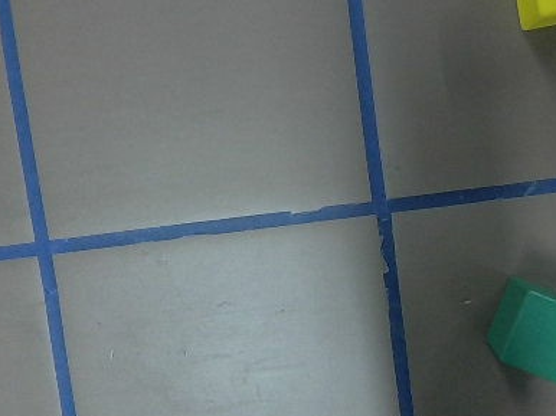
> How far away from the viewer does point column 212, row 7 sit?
45.8 centimetres.
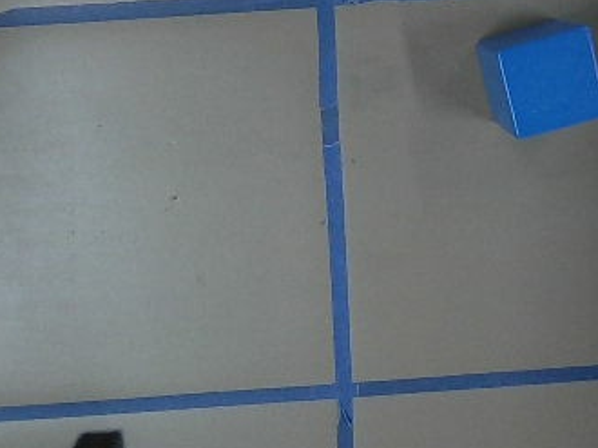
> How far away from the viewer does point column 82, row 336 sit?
51.9 centimetres.
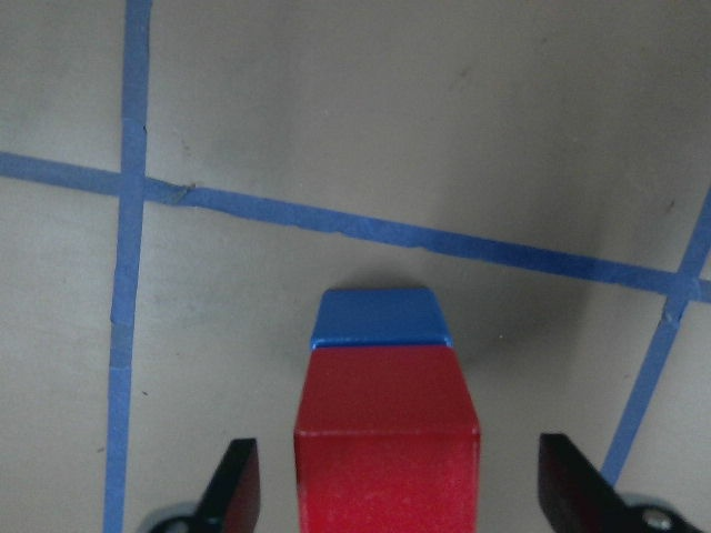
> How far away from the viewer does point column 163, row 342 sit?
23.2 centimetres.
